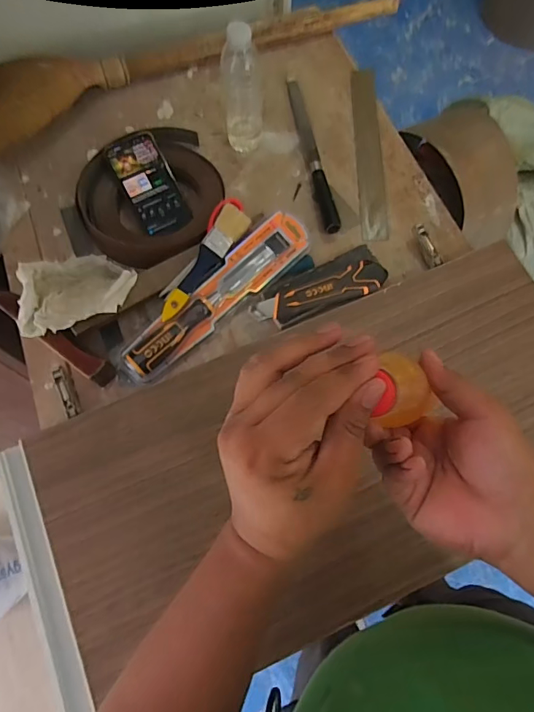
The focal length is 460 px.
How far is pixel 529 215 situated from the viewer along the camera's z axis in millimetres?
977

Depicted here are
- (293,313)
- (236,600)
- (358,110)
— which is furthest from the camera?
(358,110)

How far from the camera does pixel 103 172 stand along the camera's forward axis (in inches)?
27.34

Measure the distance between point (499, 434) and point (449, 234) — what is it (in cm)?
49.5

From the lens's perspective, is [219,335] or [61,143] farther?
[61,143]

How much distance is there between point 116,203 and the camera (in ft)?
2.29

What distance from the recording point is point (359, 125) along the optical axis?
77.8 centimetres

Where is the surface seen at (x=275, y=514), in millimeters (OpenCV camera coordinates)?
(4, 86, 251)

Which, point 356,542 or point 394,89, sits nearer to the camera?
point 356,542

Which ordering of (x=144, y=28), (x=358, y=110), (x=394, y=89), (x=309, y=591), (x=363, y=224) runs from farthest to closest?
(x=394, y=89) → (x=144, y=28) → (x=358, y=110) → (x=363, y=224) → (x=309, y=591)

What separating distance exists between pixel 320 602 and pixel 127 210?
59.4 centimetres

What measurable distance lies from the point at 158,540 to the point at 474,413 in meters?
0.39

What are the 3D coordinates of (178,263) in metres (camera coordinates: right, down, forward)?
(-0.121, -0.127, 0.637)

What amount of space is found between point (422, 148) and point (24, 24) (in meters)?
0.77

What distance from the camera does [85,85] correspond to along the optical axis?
758mm

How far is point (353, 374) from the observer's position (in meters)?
0.25

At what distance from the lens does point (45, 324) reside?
570mm

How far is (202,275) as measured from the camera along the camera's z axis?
0.63 metres

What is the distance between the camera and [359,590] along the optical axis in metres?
0.52

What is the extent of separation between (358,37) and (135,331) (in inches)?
77.96

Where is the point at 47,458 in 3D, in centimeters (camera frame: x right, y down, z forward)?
(-26.3, 12.2, 55.4)

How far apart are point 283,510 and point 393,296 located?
1.471ft

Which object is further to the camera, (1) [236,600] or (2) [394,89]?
(2) [394,89]
